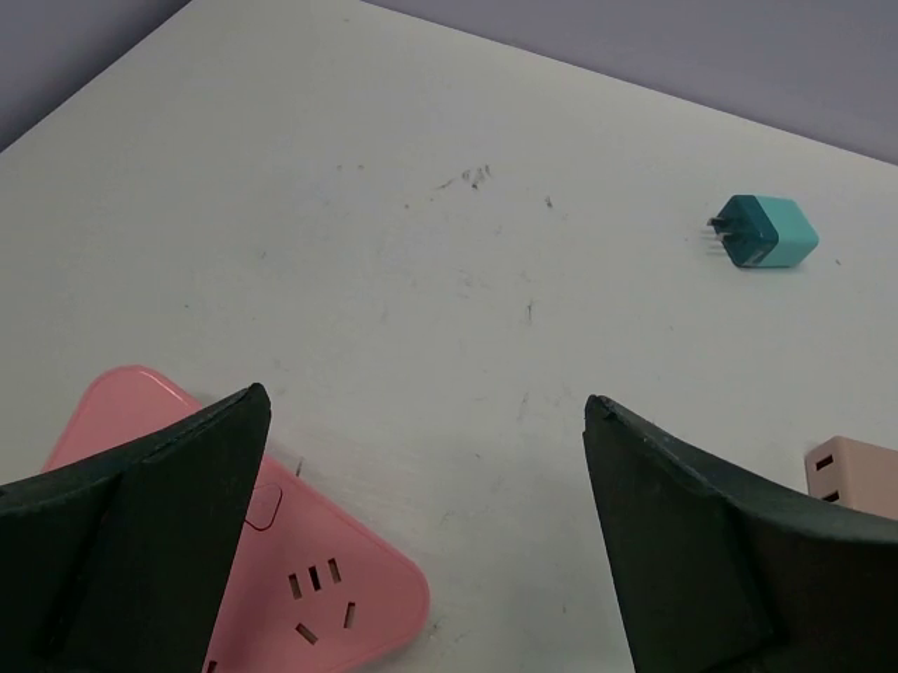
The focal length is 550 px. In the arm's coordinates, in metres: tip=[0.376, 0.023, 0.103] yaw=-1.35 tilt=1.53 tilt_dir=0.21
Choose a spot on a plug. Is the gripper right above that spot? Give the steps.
Plug: at (765, 232)
Spot straight below the gripper: (394, 516)
Offset right in the image ≈ 0.207 m
Offset up in the image ≈ 0.174 m
Image right, in the arm's axes = (cos(yaw), sin(yaw)) = (cos(-1.35), sin(-1.35)) = (0.219, -0.976)
Image up, in the arm's axes = (-sin(yaw), cos(yaw)) = (0.976, 0.219)
Move = offset right * image right + offset up * image up = 0.207 * (0.219, -0.976) + 0.174 * (0.976, 0.219) = (0.215, -0.164) m
New position = tip + move = (0.376, 0.023) + (0.215, -0.164) = (0.591, -0.141) m
Distance to move = sqrt(0.215^2 + (-0.164)^2) = 0.270 m
Lined up (within 0.02 m)? 0.270 >= 0.02, so no
